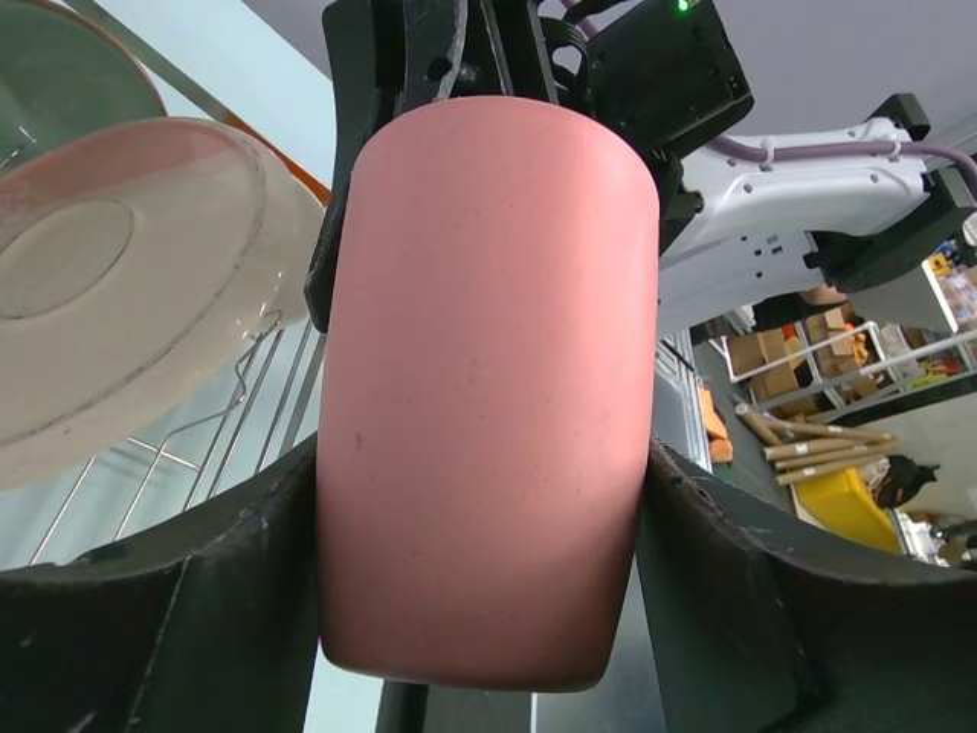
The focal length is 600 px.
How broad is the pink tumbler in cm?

My estimate is 6.2 centimeters.

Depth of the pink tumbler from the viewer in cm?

Approximately 9.9 centimeters.

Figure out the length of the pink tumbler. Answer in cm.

I'd put the pink tumbler at 10.0 centimeters.

